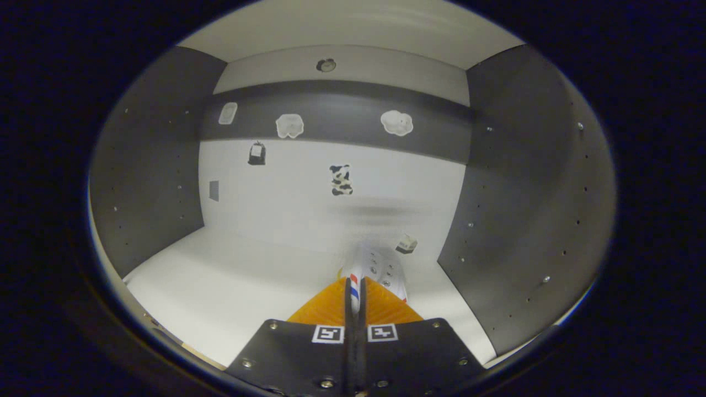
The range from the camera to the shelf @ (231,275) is 19.2 cm.
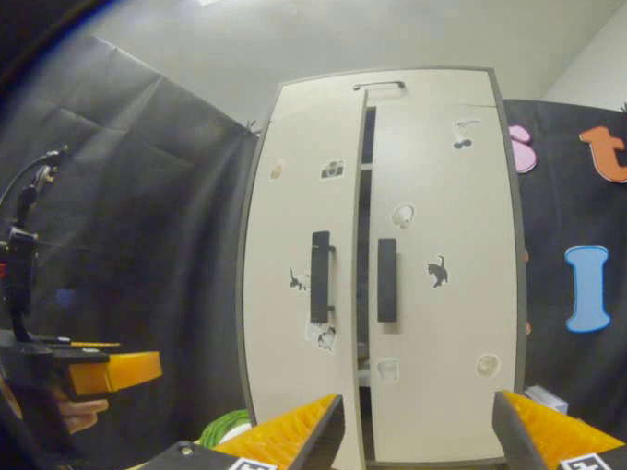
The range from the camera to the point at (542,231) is 71.6 cm.
